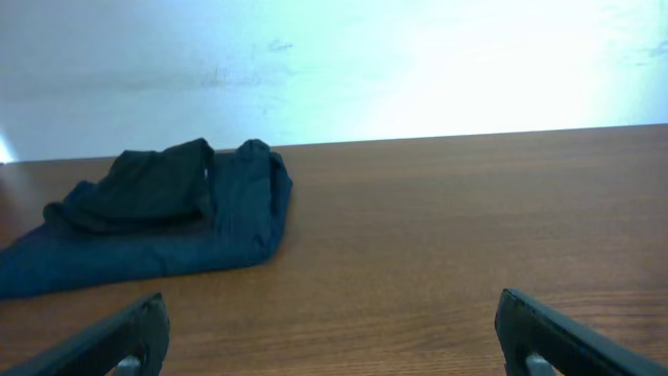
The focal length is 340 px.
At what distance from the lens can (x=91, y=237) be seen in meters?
0.339

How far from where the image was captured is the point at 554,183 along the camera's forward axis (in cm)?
47.5

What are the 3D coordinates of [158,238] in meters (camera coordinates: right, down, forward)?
(-0.175, 0.050, 0.334)

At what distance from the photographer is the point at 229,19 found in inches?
20.44

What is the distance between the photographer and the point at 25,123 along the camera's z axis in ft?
1.919

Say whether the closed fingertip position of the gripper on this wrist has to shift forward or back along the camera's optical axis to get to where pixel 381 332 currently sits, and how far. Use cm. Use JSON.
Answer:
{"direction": "forward", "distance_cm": 18.6}

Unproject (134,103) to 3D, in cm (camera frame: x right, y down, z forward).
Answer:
(-34.5, -14.5, 57.7)

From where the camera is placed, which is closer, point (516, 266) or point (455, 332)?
point (455, 332)

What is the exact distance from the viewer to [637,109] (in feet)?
2.045

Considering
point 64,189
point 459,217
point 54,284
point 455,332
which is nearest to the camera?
point 455,332

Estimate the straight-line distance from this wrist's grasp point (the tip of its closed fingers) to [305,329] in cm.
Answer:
21.2

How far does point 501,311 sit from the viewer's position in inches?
3.66

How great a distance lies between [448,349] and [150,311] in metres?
0.246

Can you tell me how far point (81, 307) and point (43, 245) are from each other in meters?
0.074

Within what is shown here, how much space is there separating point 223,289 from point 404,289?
17.4 cm

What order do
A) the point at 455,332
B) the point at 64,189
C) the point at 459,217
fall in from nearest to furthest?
1. the point at 455,332
2. the point at 459,217
3. the point at 64,189

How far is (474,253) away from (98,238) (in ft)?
1.269

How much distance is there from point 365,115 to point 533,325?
0.553 metres

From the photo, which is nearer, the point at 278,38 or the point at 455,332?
the point at 455,332

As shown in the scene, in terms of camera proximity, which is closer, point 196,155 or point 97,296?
point 97,296

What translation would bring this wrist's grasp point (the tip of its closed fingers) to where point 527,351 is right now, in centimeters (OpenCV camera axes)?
(4.8, 0.6, -1.4)

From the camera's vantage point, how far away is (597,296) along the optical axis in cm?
30.5

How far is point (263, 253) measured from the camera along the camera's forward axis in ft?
1.117

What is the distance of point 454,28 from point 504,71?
12.0cm

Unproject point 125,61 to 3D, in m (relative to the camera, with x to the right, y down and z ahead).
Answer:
(-0.338, -0.206, 0.542)

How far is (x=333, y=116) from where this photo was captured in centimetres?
60.5

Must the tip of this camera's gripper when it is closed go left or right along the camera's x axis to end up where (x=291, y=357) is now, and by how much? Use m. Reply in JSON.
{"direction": "left", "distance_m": 0.033}
